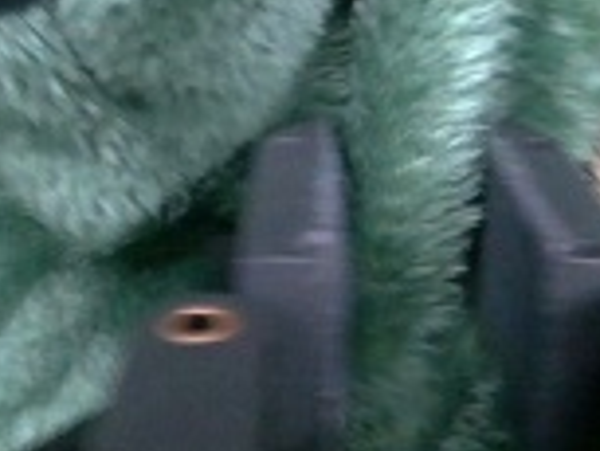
Q1. distance camera the spot at (1, 264)
(Unit: cm) Digits only.
A1. 11.8

Q2. the spot at (260, 252) further than 6cm from cam
A2. yes

Q3. Checking: how far is the spot at (527, 303) from my camera right now? (Unit: cm) Digits only.
A3. 8.0

Q4. Is the spot at (56, 272) at less than 20cm from the camera?
A4. yes

